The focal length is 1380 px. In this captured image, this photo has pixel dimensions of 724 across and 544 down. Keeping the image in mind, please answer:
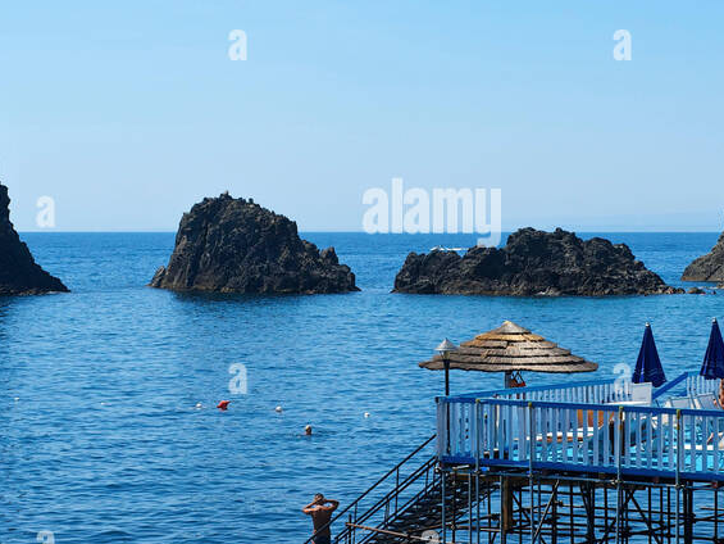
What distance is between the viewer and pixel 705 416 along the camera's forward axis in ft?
85.5

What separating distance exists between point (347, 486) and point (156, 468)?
8839 mm

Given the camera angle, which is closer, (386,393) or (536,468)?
(536,468)

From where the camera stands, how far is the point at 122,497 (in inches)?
1882

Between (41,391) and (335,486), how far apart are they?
112ft

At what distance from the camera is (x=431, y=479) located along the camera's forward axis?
3689 centimetres

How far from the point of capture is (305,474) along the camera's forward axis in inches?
2026

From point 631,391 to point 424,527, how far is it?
7.47 meters

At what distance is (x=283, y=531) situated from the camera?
1637 inches

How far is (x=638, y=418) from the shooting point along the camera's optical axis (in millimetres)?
27843

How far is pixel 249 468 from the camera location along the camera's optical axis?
5297 centimetres

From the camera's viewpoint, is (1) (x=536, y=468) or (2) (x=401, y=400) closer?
(1) (x=536, y=468)

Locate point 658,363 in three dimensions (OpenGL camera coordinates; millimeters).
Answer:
(6653, -2061, -30811)

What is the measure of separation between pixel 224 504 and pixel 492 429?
19.1m

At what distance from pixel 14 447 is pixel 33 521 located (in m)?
15.9

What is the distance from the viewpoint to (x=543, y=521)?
31.9 meters

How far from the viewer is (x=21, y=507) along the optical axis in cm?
4625

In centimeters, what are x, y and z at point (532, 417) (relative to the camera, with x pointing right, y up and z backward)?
(349, -297, -2815)

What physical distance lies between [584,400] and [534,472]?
419cm

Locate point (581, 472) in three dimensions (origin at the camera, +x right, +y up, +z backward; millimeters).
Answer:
(4423, -4047, -27731)
